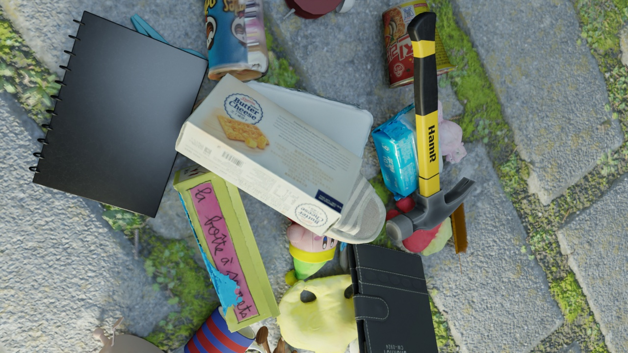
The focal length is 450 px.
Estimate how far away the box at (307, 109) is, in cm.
66.9
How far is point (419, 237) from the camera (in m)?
0.734
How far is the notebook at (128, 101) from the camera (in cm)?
59.6
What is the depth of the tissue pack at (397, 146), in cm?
70.2
